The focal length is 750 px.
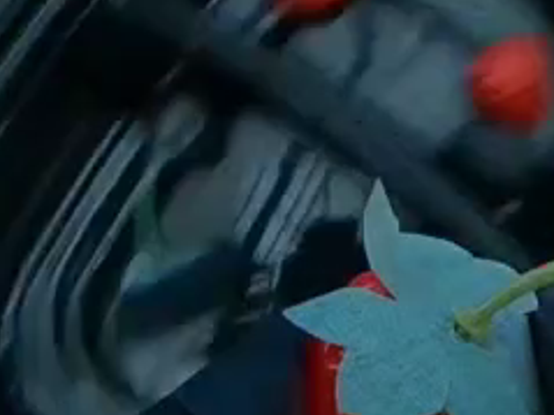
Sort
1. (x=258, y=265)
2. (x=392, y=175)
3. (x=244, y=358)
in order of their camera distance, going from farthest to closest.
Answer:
(x=258, y=265) → (x=392, y=175) → (x=244, y=358)

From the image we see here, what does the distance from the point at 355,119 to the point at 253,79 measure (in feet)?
0.10

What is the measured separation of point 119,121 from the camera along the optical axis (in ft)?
0.72

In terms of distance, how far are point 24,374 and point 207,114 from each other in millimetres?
89

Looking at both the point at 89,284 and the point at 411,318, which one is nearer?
the point at 411,318

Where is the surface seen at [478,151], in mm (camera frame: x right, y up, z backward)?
(60, 16, -217)

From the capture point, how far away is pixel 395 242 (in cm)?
10.8

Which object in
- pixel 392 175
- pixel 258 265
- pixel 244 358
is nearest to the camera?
pixel 244 358

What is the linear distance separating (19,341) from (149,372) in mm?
36

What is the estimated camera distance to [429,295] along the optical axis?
0.330 ft

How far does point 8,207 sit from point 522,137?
0.15 meters

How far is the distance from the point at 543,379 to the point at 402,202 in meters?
0.11

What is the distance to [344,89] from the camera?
22.7 centimetres

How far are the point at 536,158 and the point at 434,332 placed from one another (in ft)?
0.44

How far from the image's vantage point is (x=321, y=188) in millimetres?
221

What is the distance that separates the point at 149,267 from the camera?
217 mm

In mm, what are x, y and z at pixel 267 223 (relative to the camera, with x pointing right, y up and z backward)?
(-2, -5, -220)

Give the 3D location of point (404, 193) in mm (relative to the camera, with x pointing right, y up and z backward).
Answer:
(34, 4, -196)

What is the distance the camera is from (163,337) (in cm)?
21.3

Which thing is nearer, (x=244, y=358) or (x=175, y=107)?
(x=244, y=358)

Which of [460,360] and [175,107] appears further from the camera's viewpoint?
[175,107]

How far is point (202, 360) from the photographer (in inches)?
8.28

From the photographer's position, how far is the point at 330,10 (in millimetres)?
228
